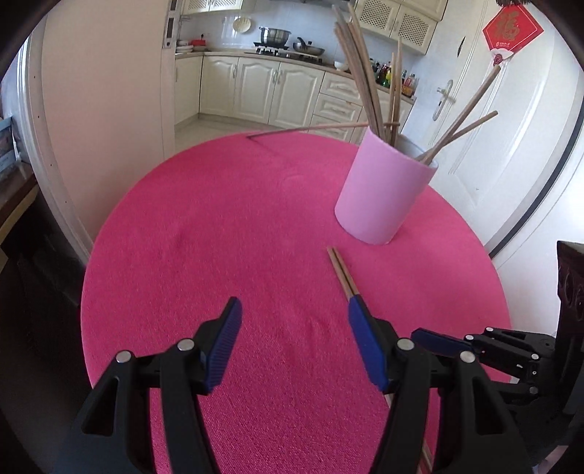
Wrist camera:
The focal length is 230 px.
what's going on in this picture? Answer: a black robot gripper is over a bright pink tabletop with a pink cup and some thin sticks on it, and there's a kitchen in the background.
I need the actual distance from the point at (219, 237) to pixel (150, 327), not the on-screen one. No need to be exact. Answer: About 10 cm, straight-line.
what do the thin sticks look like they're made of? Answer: they look like they're made of wood.
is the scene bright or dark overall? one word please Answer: bright
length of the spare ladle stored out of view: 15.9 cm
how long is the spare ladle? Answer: the spare ladle is 15.9 cm long.
